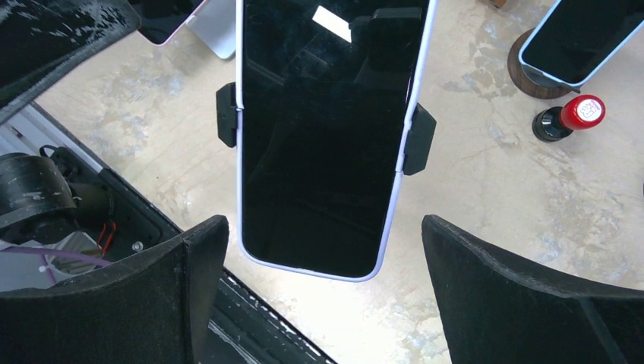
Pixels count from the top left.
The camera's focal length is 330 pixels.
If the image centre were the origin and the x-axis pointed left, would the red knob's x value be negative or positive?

negative

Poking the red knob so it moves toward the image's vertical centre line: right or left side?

right

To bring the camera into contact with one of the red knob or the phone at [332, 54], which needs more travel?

the red knob

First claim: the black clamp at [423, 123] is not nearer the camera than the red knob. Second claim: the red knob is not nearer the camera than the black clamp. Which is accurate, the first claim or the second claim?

the second claim

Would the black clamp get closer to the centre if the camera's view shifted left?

no

